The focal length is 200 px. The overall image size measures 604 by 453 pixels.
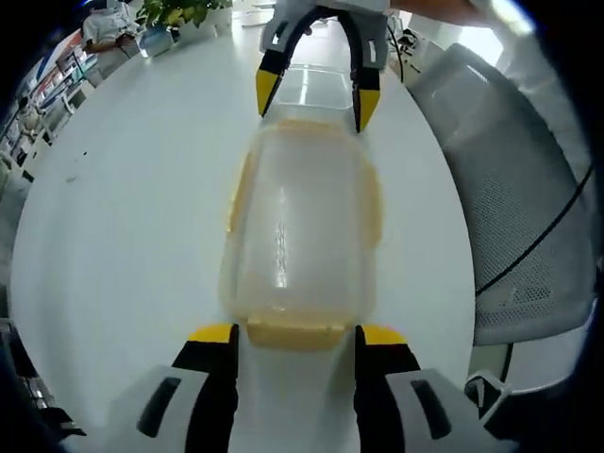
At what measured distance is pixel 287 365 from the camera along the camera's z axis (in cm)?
12.2

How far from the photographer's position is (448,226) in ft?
0.555

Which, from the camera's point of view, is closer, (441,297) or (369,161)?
(441,297)

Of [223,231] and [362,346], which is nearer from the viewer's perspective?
[362,346]

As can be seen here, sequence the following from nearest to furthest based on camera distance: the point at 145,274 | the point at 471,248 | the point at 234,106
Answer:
the point at 145,274
the point at 471,248
the point at 234,106

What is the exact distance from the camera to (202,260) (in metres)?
0.144

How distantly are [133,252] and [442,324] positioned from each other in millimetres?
299

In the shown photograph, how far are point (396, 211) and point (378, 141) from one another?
0.091 m

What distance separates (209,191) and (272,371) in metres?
0.158

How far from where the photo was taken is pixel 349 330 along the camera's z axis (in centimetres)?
13.3

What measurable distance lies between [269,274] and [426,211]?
16.1 centimetres

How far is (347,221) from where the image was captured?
162 mm

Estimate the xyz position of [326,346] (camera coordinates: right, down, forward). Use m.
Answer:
(0.019, 0.083, 0.128)

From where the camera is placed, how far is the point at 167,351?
11.6cm

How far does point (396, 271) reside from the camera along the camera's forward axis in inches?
5.93

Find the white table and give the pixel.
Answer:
(123, 209)

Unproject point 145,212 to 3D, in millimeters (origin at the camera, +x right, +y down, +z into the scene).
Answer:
(-153, -20, 155)

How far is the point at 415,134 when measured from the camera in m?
0.213
